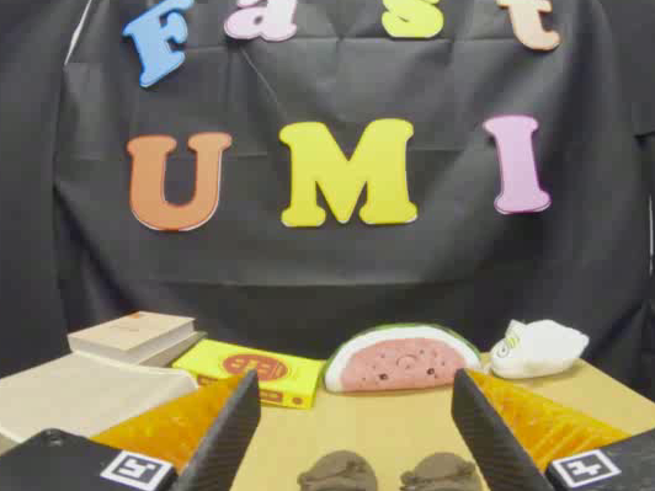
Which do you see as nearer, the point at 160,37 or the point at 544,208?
the point at 544,208

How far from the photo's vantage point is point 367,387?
70.9 centimetres

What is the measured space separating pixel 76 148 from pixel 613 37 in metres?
1.869

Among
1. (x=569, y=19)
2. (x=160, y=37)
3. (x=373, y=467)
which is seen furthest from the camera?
(x=160, y=37)

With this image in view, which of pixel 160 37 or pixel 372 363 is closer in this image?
pixel 372 363

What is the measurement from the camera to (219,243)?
1077 mm

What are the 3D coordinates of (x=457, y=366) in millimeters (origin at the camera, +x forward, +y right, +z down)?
(701, 240, 272)

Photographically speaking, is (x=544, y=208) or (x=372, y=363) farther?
(x=544, y=208)

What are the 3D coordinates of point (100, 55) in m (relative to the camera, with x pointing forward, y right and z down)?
(1.105, -0.858, -0.742)

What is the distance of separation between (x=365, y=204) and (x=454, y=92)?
1.491 ft

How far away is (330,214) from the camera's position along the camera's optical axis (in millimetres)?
1049

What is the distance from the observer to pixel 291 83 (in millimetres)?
1052

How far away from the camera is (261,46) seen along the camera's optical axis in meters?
1.063

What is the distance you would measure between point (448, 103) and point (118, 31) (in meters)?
1.250

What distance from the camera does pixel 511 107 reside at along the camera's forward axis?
0.983 m

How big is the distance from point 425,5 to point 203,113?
80.8 centimetres

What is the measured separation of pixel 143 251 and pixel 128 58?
2.583ft

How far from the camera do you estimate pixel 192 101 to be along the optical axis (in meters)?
1.102

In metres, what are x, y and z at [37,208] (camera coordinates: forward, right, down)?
(1.019, -0.943, -0.094)

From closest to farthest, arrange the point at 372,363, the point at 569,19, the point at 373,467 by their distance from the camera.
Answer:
the point at 373,467 < the point at 372,363 < the point at 569,19

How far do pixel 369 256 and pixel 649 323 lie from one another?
0.867 meters

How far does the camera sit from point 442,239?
1010mm

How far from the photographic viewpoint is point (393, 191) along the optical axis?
3.370 feet
